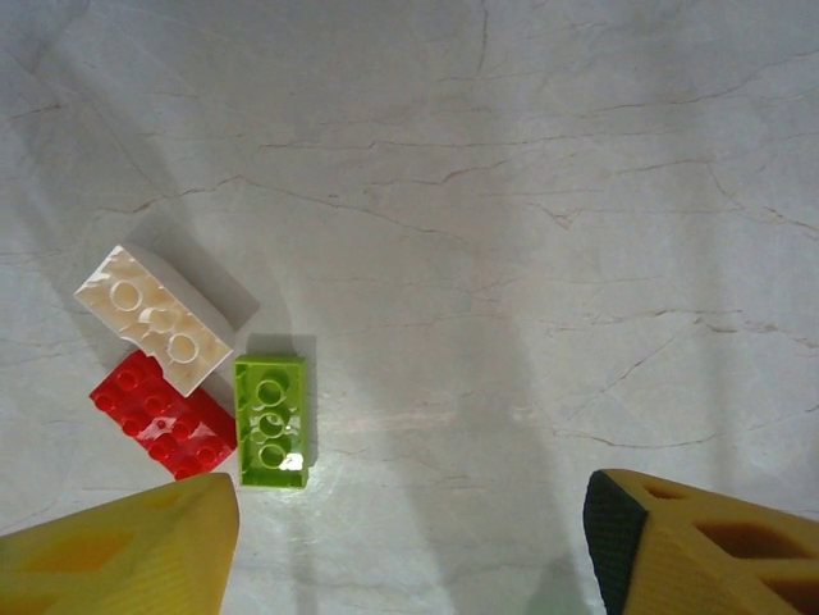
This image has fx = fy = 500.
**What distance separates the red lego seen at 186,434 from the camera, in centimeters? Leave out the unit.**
22.4

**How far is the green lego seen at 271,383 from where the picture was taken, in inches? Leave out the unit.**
9.2

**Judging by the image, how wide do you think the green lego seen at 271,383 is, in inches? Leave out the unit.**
1.3

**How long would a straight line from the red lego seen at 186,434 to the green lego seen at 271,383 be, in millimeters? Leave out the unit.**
43

